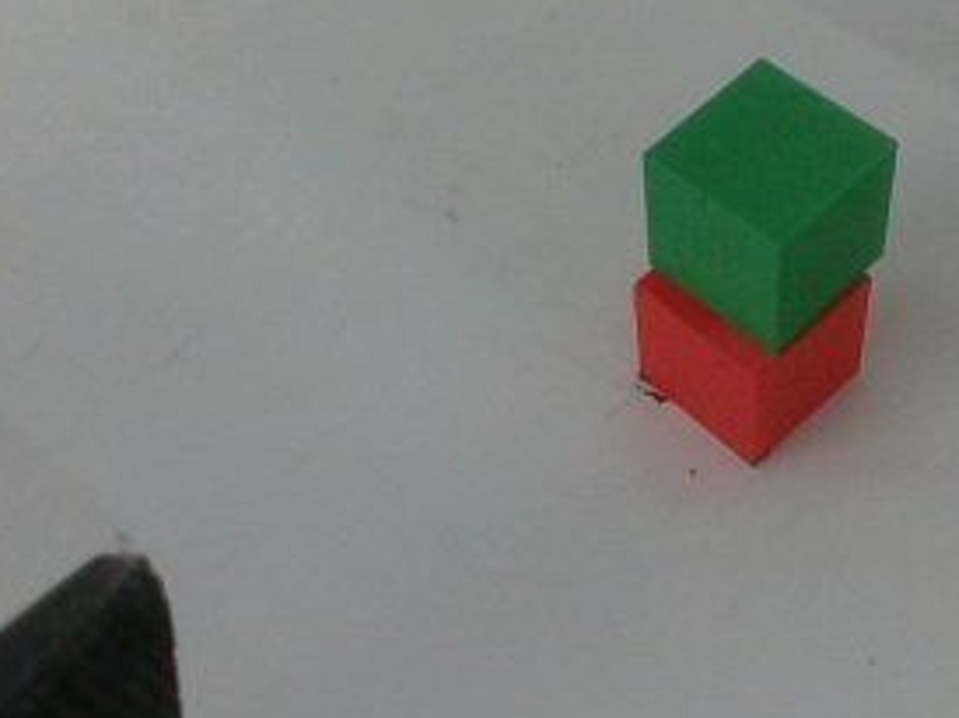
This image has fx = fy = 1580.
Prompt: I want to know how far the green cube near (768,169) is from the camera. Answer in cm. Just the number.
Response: 41.3

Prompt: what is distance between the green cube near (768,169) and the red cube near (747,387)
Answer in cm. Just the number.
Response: 7.1

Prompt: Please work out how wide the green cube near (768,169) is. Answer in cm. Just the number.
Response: 6.6

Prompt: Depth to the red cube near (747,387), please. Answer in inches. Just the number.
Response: 17.8

